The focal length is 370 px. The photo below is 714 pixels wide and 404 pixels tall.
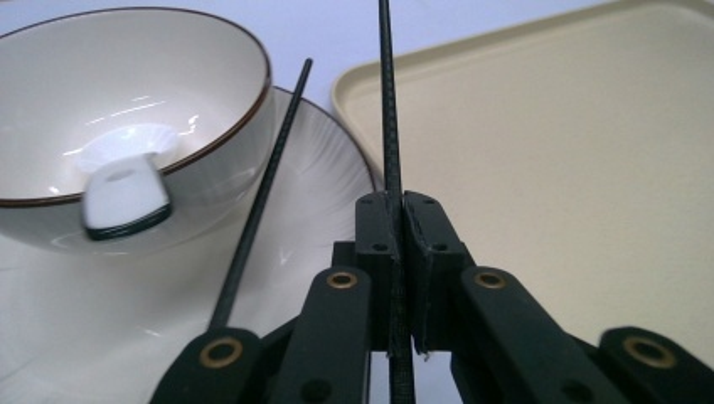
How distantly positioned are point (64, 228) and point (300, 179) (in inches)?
4.01

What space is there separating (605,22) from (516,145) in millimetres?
201

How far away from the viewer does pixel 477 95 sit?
248 millimetres

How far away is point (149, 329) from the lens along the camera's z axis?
14.3 cm

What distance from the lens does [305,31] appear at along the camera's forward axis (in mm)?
292

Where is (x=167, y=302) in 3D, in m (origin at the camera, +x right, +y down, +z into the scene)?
(-0.078, 0.041, 0.149)

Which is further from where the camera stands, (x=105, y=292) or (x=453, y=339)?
(x=105, y=292)

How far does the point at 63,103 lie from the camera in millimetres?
153

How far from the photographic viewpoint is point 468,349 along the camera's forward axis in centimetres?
7.0

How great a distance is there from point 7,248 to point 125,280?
0.056 metres

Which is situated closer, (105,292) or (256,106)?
(256,106)

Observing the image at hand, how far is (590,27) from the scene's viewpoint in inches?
12.32

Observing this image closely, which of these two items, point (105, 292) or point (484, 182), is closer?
point (105, 292)

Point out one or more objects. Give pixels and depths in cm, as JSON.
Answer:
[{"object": "plate", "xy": [320, 159], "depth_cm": 18.8}, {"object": "chopstick", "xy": [388, 108], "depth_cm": 13.6}, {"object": "bowl", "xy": [127, 118], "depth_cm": 17.3}]

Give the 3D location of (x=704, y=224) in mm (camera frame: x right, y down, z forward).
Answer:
(183, 12, 192)

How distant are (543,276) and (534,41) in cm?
21.6

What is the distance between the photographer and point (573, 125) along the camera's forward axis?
235 mm

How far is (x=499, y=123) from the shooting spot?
232 millimetres
